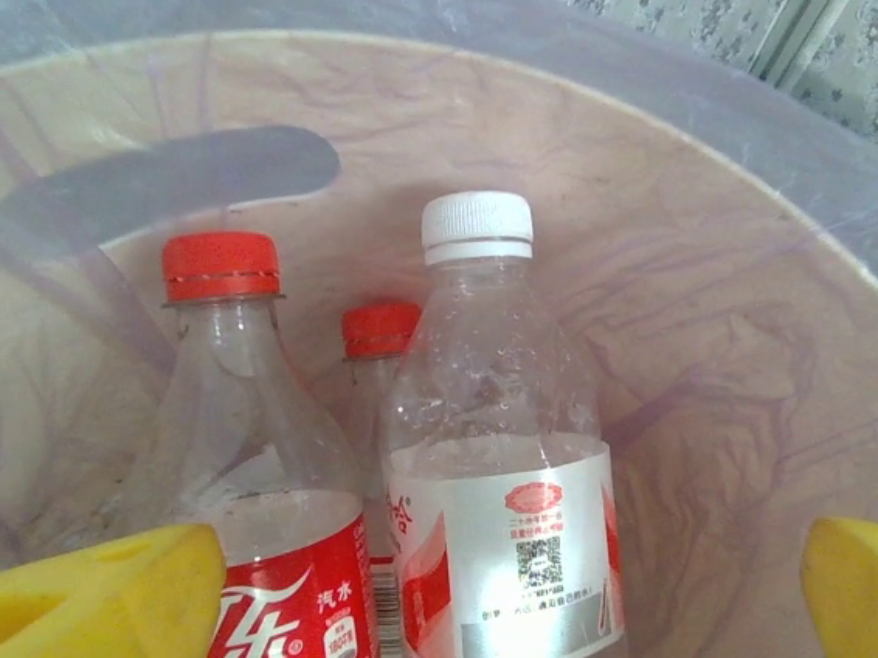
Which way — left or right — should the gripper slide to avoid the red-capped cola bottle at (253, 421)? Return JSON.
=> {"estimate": "right"}
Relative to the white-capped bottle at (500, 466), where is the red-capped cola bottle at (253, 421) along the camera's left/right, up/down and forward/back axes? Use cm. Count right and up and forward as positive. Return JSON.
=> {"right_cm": -6, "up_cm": 1, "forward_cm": 1}
